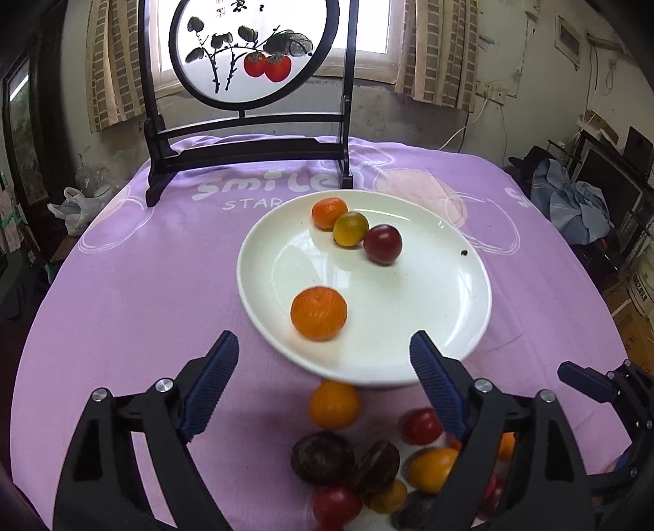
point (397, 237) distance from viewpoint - 25.2 cm
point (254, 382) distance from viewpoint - 18.2 cm
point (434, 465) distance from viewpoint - 11.4 cm
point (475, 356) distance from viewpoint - 20.1 cm
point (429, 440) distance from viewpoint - 13.7 cm
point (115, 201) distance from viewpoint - 34.0 cm
